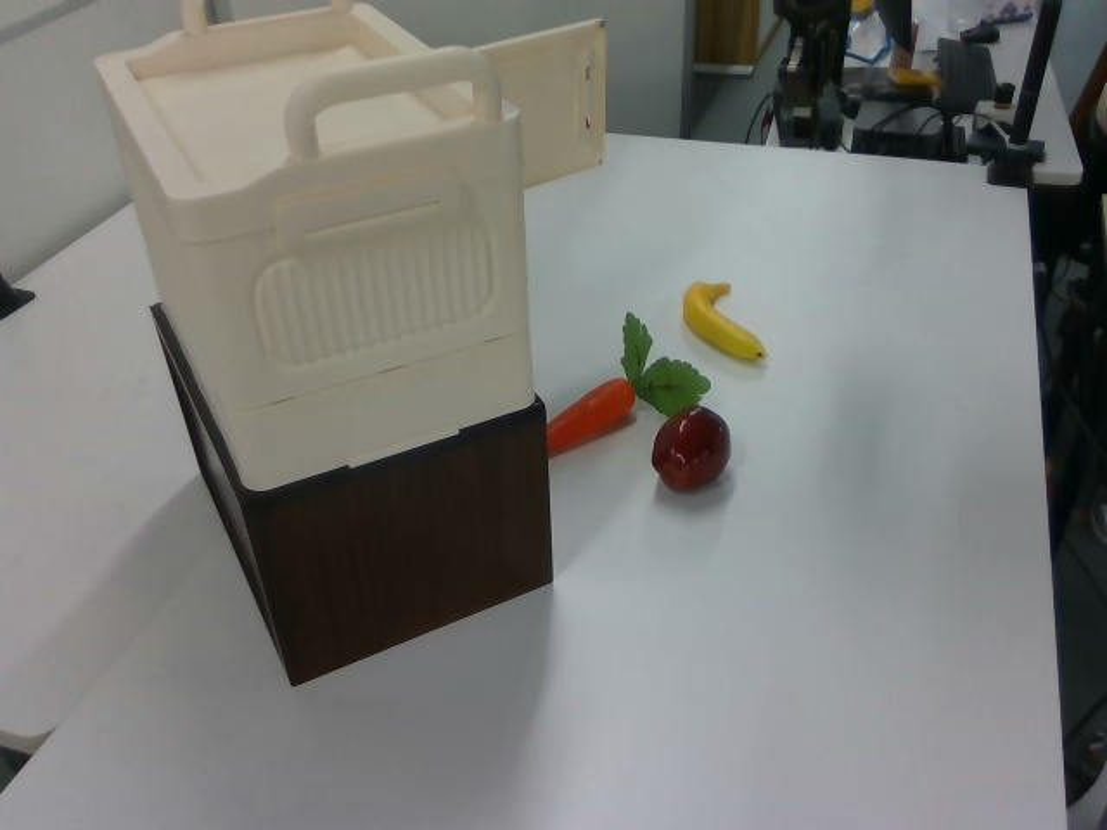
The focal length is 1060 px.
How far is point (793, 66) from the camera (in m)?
1.033
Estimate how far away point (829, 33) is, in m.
1.064
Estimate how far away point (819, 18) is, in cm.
101.9
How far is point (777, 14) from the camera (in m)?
1.041
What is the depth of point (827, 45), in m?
1.069
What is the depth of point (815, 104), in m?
1.099
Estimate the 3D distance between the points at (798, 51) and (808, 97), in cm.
5.0
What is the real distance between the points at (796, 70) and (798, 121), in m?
0.085
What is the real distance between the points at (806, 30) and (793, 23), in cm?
1.5
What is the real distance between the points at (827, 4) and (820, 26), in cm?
4.2
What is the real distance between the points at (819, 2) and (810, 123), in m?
0.134
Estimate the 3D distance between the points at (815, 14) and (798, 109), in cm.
10.7
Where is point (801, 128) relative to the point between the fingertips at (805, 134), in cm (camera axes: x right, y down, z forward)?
-0.7, -0.1, -1.5
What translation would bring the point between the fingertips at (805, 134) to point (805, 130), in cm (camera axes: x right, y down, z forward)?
-0.4, 0.1, -1.8
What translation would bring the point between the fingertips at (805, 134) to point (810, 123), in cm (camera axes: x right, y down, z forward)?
0.1, -0.6, -1.8
